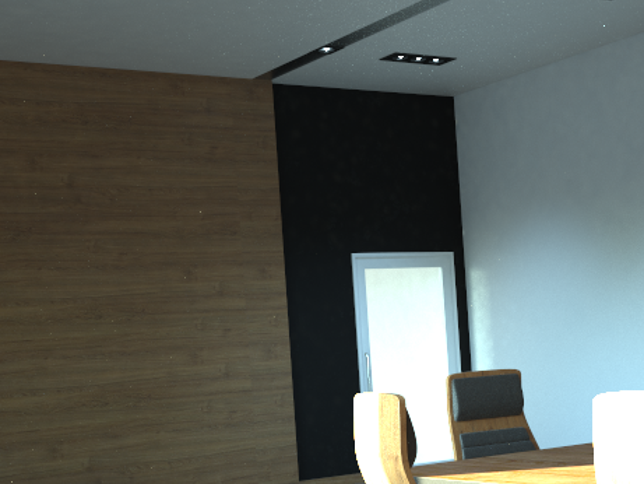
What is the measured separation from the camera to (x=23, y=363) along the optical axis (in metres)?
9.83

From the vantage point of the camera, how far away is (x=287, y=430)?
1099 centimetres

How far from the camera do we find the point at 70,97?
10307 mm

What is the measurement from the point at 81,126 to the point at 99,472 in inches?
111

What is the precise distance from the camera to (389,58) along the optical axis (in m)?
10.7

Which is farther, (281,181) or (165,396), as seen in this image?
(281,181)

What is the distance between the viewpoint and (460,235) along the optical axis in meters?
12.4

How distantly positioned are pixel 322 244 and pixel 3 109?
3110 millimetres

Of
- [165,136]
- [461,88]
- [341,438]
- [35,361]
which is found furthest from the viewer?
[461,88]

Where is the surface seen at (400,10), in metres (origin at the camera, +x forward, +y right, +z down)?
(9.29, 0.58, -1.69)

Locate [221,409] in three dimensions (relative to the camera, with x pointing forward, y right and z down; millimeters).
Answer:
(10679, -872, 1446)

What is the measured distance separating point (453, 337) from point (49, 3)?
5.40m

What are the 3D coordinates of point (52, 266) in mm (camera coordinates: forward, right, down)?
(10058, -2160, 204)

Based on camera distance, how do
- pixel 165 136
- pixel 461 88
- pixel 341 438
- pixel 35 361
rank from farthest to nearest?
pixel 461 88 > pixel 341 438 > pixel 165 136 > pixel 35 361

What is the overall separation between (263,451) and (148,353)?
1.38m

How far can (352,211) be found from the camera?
11743 millimetres

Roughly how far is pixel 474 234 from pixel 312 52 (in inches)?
112

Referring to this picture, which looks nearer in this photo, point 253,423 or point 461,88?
point 253,423

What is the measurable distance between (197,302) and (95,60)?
215cm

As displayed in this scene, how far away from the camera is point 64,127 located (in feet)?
33.6

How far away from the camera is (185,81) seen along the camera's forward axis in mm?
10869

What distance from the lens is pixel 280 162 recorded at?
11.4 metres
